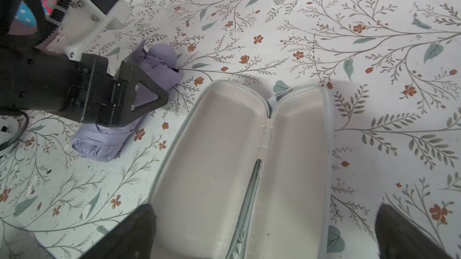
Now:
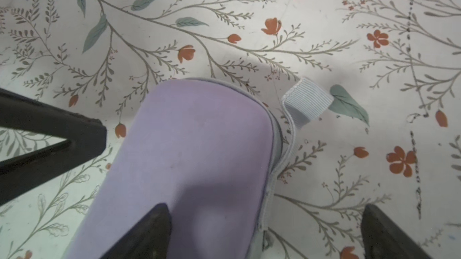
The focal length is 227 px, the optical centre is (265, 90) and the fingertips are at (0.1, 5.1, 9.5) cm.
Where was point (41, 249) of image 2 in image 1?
[126, 192]
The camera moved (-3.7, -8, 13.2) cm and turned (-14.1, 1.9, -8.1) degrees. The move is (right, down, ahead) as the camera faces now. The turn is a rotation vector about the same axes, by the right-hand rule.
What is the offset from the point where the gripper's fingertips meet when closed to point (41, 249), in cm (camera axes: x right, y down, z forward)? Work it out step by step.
Same point in image 1: (126, 192)
Lens distortion: small
With the camera's turn undone = (126, 192) rotated by (14.1, -1.9, 8.1) degrees = (116, 112)
Shift in y = 112 - 249 = -137 px
Pixels from centre = 112 - 90 = 22 px
Depth = (focal length * move down - pixels from centre * move ahead) / shift = (227 * (-8) - 22 * 13.2) / (-137) = (-1816 - 290.4) / (-137) = -2106.4 / (-137) = 15.4 cm
Right of the camera ≈ -15.3 cm
Down from the camera ≈ 10.2 cm
From the fingertips = (right, down, depth) - fingertips = (-15.3, 10.2, 15.4) - (0.1, 5.1, 9.5) = (-15.4, 5.1, 5.9) cm
If I closed now, would that point be between the fingertips? no
